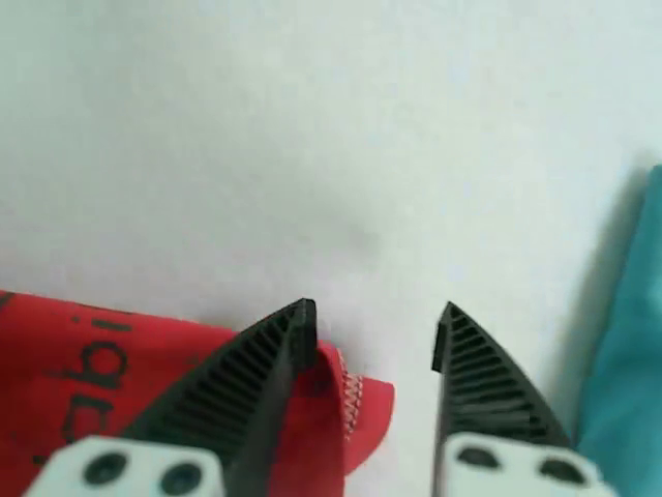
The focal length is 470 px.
How far off is the spot at pixel (594, 386) from whoever took this picture?
1. 14.7 cm
2. 41.5 cm
3. 24.7 cm
1

How far off is the spot at pixel (479, 213) from the spot at pixel (198, 352)?
1. 9.9 cm
2. 16.3 cm
3. 26.6 cm
4. 6.1 cm
1

What is the Euclidean distance between the spot at pixel (117, 235) and the teal shirt located at (633, 343)?
1. 16.4 cm
2. 11.3 cm
1

